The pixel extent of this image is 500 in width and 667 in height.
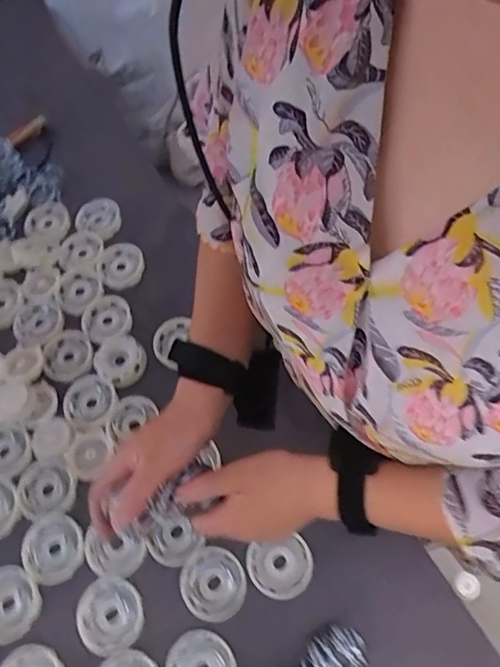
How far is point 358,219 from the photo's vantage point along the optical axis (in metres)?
0.260

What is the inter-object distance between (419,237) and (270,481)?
212mm

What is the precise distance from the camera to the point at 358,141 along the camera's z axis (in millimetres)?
244

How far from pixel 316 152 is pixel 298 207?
0.032m

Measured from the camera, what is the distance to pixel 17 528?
0.534 metres

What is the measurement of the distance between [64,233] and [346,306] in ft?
1.585

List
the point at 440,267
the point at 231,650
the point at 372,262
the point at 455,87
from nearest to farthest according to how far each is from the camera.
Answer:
1. the point at 455,87
2. the point at 440,267
3. the point at 372,262
4. the point at 231,650

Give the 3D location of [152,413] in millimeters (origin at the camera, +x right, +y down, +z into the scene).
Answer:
(-107, 88, 569)

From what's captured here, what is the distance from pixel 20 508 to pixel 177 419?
258mm

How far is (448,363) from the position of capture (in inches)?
10.01

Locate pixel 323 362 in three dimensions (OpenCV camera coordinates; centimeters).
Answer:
(4.4, 1.8, 31.1)

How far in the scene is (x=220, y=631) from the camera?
481mm

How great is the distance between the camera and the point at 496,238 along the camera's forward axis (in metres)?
0.214

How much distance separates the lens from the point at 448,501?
1.083ft

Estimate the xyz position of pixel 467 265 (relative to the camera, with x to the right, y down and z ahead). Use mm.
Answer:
(96, -30, 227)

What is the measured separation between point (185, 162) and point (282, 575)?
0.935m

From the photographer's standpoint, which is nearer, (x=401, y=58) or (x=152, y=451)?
(x=401, y=58)

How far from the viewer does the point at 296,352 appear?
1.065 ft

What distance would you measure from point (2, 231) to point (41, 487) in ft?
1.018

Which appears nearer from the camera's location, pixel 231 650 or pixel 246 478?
pixel 246 478

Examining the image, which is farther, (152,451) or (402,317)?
(152,451)

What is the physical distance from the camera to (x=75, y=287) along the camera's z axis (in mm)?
622

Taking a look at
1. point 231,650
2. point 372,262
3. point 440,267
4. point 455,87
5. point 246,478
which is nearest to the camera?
point 455,87
